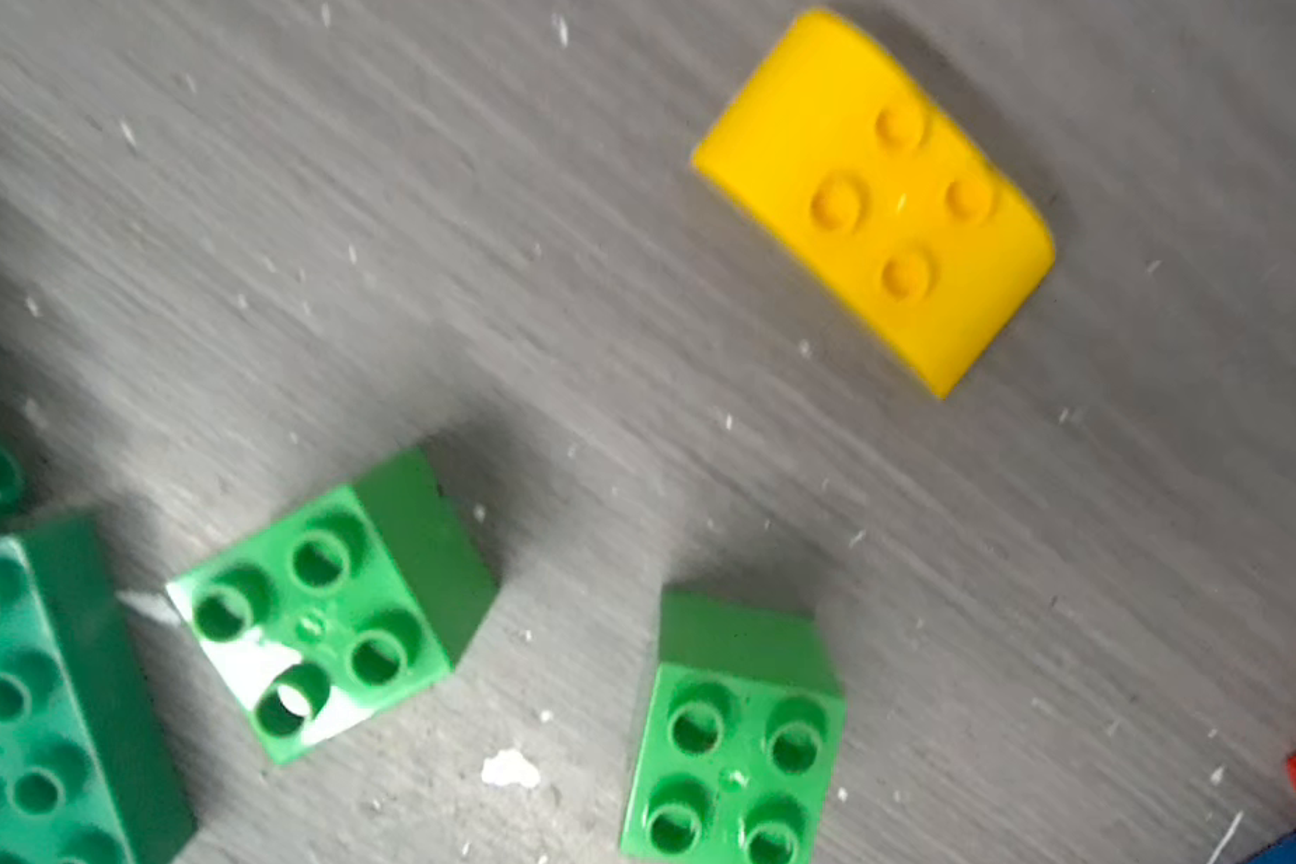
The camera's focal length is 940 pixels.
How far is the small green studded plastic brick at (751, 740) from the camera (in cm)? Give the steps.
Physical size ≈ 3.0 cm
Endpoints: (647, 722), (836, 755)
Apparent size = √((836 - 647)² + (755 - 722)²) = 192 px
Depth = focal length × physical size / apparent size = 940 × 3.0 / 192 = 14.7 cm
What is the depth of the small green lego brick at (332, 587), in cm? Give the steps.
Physical size ≈ 3.2 cm
Endpoints: (290, 514), (398, 702)
Apparent size = √((398 - 290)² + (702 - 514)²) = 217 px
Depth = focal length × physical size / apparent size = 940 × 3.2 / 217 = 13.9 cm
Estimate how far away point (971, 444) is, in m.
0.18
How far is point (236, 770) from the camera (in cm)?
18.4
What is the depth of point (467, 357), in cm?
17.5
